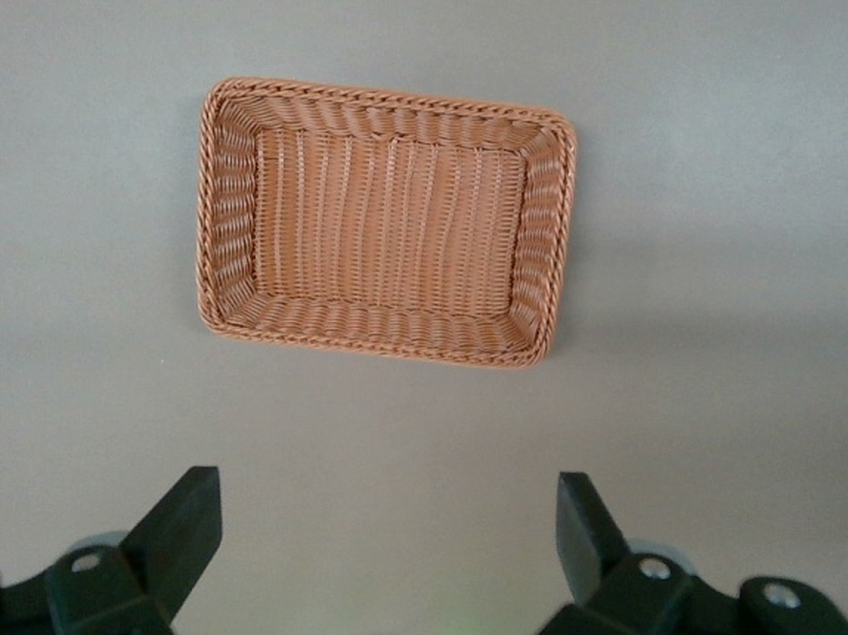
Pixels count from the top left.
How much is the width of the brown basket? 242 millimetres
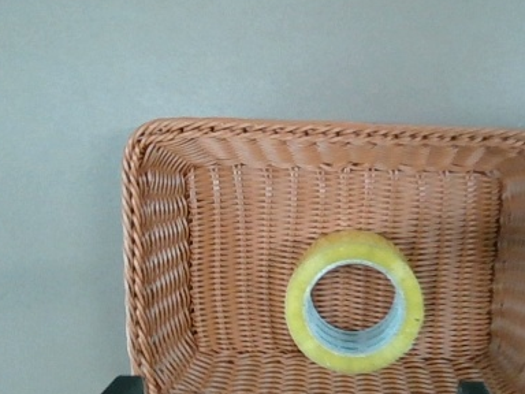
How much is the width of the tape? 110 millimetres
